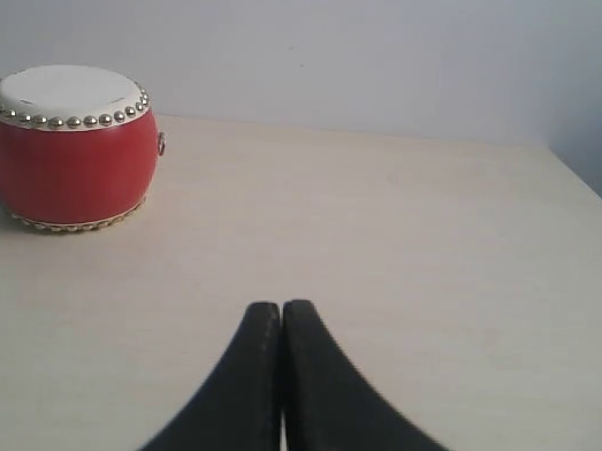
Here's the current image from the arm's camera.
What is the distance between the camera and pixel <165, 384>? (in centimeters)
34 centimeters
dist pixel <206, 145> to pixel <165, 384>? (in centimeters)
32 centimeters
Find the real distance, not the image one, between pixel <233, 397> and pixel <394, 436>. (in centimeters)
2 centimeters
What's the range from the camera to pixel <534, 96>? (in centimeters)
71 centimeters
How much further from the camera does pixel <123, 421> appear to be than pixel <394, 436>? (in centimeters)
24 centimeters
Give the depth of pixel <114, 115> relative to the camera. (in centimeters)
42 centimeters
